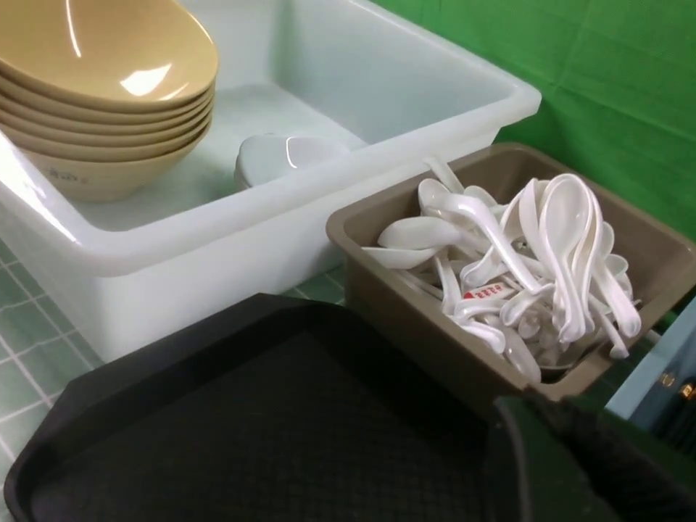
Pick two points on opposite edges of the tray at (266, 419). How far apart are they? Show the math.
Physical size ~ 29.7 cm
Edges: (54, 408), (463, 408)
Size in the image = 463 - 54 = 409 px
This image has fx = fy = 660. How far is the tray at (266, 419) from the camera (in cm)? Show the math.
Distance from the camera = focal length * physical size / size in the image = 660 * 29.7 / 409 = 47.9 cm
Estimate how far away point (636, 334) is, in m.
0.48
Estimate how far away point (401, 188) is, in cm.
56.8
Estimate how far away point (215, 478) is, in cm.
43.5
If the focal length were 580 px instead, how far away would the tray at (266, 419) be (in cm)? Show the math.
Distance from the camera = focal length * physical size / size in the image = 580 * 29.7 / 409 = 42.1 cm
